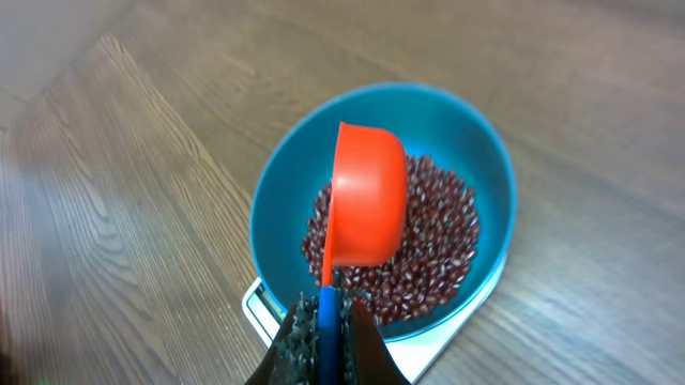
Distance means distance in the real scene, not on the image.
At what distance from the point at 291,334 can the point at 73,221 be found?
0.562 m

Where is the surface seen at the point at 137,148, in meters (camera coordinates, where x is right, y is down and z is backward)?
(-0.296, -0.063, -0.505)

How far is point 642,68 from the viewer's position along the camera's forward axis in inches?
11.17

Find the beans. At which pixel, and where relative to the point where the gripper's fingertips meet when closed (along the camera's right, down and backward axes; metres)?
[444, 231], offset (0.072, -0.007, -0.142)

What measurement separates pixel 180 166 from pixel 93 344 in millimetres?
225

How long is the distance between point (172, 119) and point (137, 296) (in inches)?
9.93

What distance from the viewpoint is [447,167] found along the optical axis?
0.261 meters

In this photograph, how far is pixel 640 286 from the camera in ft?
0.743

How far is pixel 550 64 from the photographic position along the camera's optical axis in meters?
0.316

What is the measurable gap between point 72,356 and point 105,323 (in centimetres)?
5.2

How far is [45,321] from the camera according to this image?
429mm

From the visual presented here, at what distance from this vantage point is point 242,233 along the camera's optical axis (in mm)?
368

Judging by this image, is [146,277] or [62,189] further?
[62,189]

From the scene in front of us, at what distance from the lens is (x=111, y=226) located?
0.455 meters

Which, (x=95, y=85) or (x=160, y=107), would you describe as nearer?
(x=160, y=107)

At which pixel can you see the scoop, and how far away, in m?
(368, 198), 0.128 m

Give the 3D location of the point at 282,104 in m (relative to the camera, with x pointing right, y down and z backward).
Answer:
(-0.071, -0.107, -0.428)

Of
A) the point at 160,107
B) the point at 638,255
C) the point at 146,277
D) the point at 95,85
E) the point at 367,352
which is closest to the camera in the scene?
the point at 367,352

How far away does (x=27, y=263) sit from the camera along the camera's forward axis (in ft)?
1.616
